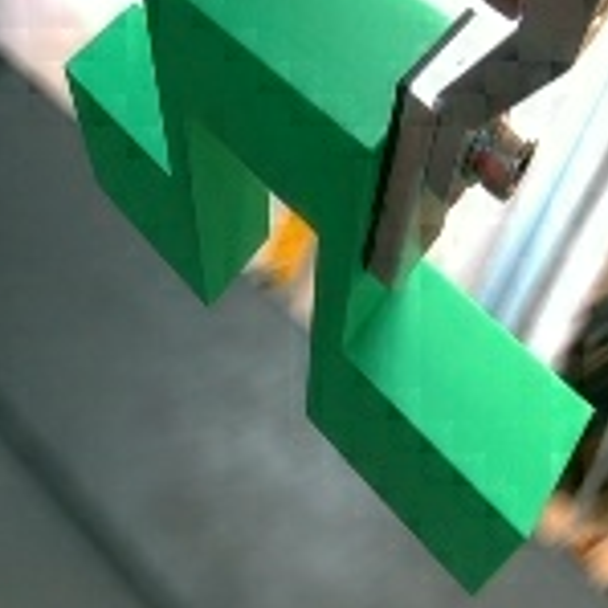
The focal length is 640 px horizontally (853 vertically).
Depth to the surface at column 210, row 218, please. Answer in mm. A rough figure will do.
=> 169 millimeters
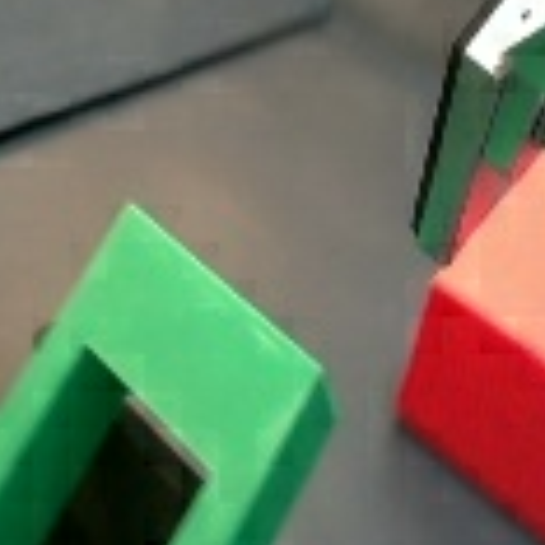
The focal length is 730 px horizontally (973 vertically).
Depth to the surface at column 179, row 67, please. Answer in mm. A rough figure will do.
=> 464 millimeters
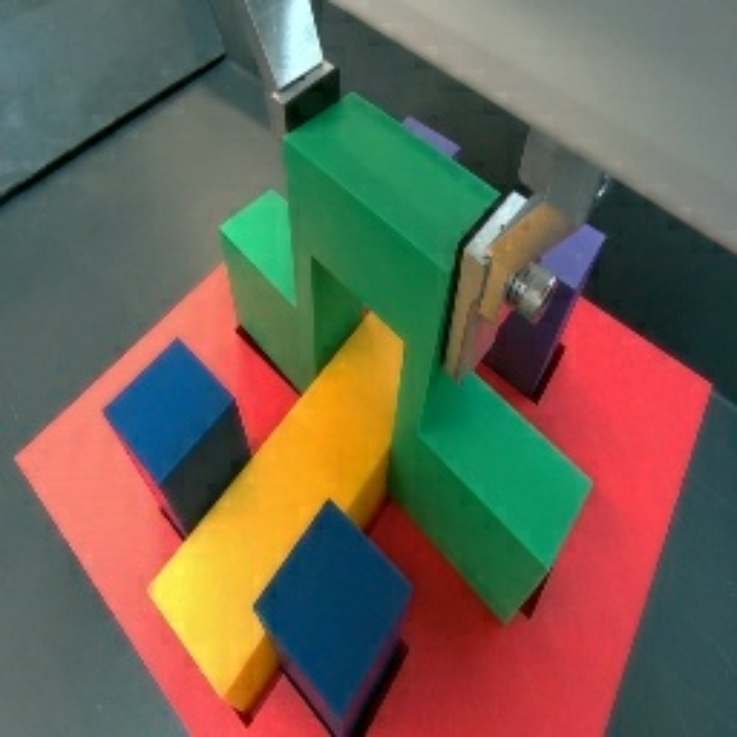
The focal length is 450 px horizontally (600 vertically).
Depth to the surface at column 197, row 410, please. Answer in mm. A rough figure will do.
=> 140 millimeters
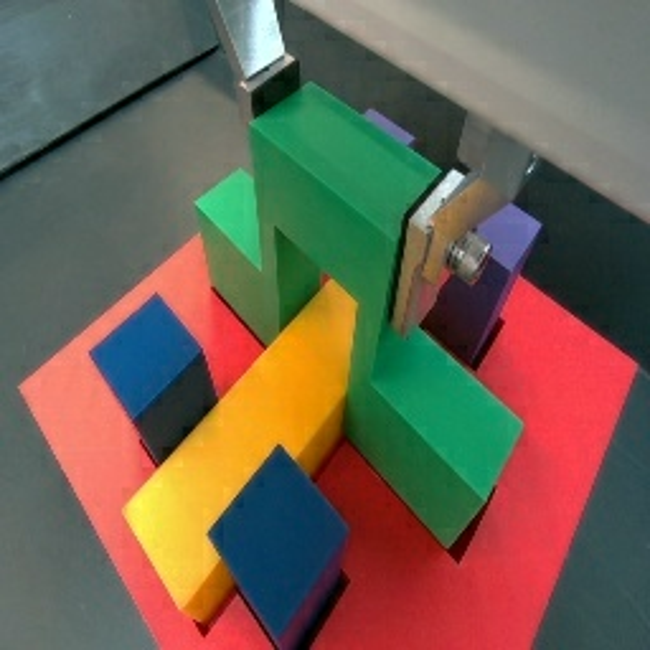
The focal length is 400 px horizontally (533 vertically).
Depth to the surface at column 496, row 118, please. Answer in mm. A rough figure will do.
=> 68 millimeters
